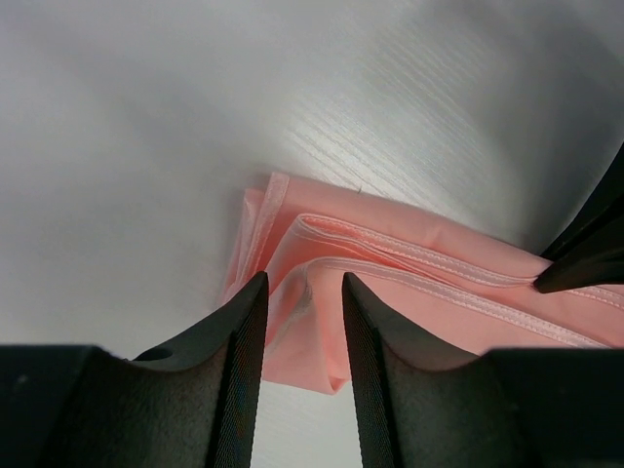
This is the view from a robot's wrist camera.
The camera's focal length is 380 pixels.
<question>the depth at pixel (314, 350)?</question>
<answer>The distance between the lens and pixel (314, 350) is 18.4 centimeters.</answer>
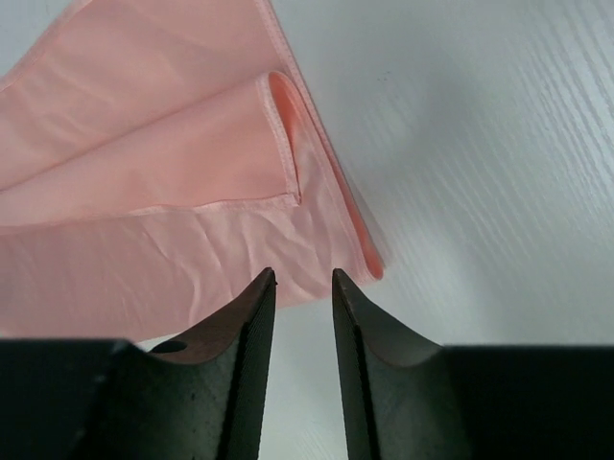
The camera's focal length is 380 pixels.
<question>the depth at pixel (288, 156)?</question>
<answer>The distance between the lens and pixel (288, 156) is 22.7 centimeters.</answer>
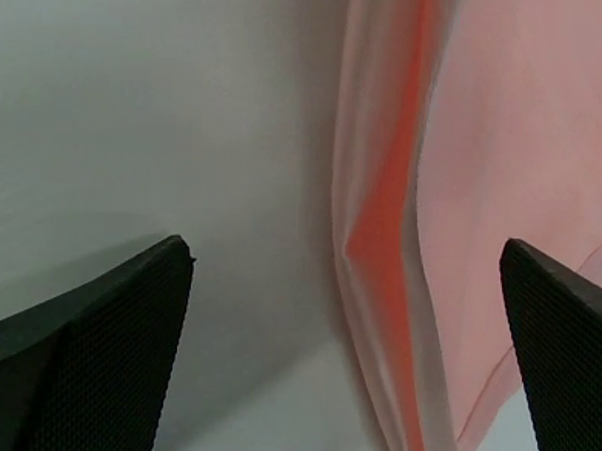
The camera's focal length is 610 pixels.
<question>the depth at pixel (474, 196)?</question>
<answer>The distance between the lens and pixel (474, 196) is 22.5 centimeters.</answer>
